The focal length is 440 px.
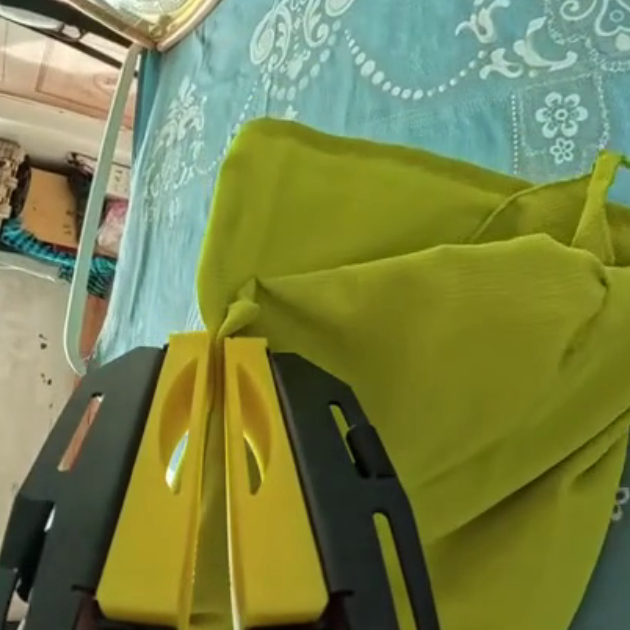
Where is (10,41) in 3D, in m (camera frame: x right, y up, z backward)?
(-1.267, 1.271, -1.418)

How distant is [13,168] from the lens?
2.27m

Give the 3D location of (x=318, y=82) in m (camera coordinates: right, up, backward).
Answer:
(0.018, 0.343, -0.609)

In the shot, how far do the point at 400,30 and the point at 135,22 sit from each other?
1.03m

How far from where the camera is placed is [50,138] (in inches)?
90.76

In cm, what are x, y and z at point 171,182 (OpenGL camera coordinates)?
(-32.9, 32.0, -97.6)

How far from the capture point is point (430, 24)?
1.499 ft

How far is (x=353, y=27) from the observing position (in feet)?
1.84

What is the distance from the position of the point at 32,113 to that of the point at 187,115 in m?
1.85

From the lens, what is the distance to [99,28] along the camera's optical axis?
1.23 metres

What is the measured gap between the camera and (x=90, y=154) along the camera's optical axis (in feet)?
8.24

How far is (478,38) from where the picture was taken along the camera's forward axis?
0.41m

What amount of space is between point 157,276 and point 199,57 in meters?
0.57

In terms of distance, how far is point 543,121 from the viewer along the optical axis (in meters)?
0.35

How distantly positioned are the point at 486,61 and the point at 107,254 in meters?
2.95

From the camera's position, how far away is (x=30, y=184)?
247.5cm

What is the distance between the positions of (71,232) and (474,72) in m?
2.98

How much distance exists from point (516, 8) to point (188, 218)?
0.70 meters
